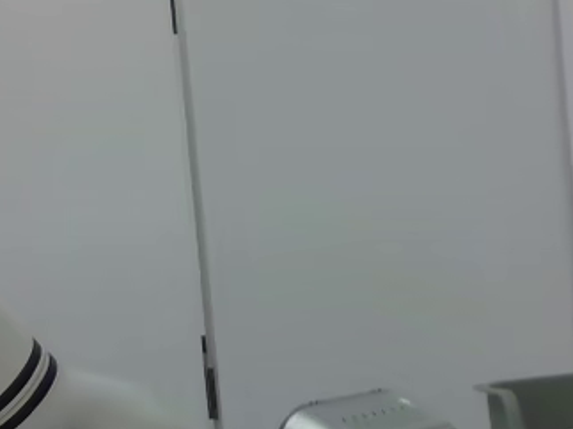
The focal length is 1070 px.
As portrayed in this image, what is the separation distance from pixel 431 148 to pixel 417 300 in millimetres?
136

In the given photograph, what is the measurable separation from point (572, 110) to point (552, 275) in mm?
151

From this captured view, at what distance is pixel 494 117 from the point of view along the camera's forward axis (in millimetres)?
974

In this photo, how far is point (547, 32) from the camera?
0.990 m

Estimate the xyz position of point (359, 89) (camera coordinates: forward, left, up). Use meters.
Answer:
(0.946, -0.064, 0.110)

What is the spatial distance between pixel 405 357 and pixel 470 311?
0.074m

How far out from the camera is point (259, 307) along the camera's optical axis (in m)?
0.914

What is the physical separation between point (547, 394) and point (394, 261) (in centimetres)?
25.3

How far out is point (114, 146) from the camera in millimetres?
894

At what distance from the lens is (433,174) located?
957mm

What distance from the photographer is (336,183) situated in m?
0.936

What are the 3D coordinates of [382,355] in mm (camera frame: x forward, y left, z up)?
(936, -84, -123)

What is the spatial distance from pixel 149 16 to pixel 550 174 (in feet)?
1.264

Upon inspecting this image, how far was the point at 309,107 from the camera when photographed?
3.067 feet

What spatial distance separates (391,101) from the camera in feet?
3.124

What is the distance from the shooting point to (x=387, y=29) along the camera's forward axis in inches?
37.63

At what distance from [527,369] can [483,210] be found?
149 millimetres

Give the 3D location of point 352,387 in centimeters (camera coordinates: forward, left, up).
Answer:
(92.8, -5.7, -15.0)
